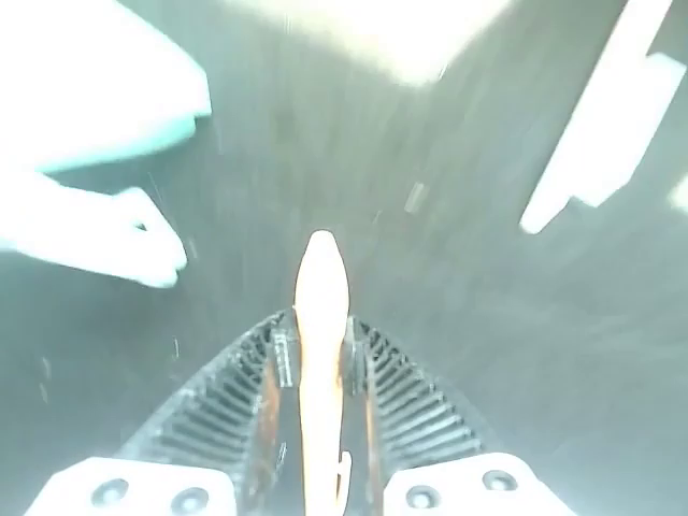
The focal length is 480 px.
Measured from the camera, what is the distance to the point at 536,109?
21.9 cm

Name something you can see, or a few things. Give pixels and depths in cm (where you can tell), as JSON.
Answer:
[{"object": "orange pencil", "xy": [320, 356], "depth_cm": 13.3}, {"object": "pouch", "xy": [87, 141]}]

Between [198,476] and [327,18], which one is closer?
[198,476]

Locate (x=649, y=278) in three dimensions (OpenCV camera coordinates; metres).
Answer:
(0.139, 0.010, 0.234)

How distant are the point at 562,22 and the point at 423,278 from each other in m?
0.127

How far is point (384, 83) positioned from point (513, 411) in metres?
0.168

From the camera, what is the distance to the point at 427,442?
0.291 feet

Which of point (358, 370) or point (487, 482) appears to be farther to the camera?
point (358, 370)

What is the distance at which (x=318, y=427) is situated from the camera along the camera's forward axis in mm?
135

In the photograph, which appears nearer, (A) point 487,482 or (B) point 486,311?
(A) point 487,482

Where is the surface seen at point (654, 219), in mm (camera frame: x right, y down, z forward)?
(138, -18, 229)

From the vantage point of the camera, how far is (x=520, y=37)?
0.692ft

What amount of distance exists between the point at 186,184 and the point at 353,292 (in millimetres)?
90

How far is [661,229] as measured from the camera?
0.230m

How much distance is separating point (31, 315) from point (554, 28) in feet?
0.863

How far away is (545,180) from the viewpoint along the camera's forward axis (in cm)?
22.4

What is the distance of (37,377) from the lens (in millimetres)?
223

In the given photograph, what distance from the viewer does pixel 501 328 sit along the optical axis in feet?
0.770
